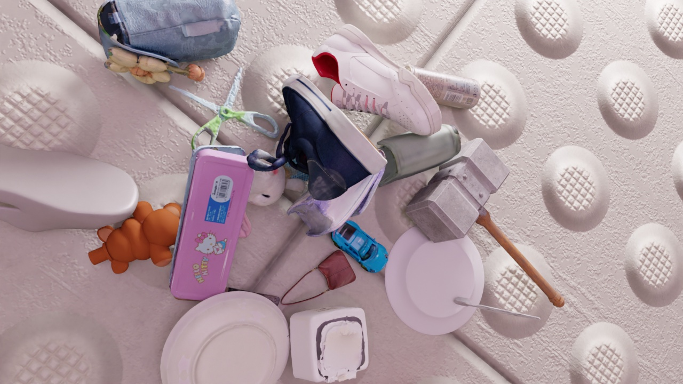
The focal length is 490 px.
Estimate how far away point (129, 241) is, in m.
0.634
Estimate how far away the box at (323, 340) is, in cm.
70.1
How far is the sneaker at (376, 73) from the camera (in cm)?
74.3
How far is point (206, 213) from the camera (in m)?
0.608
